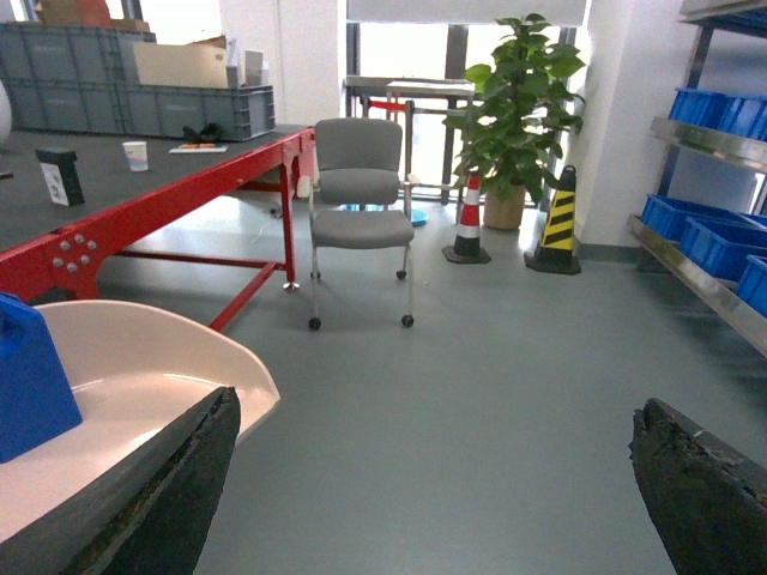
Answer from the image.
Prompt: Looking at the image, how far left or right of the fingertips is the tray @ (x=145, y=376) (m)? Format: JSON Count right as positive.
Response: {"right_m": -0.186}

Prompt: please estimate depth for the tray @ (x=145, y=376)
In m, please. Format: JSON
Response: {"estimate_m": 0.332}

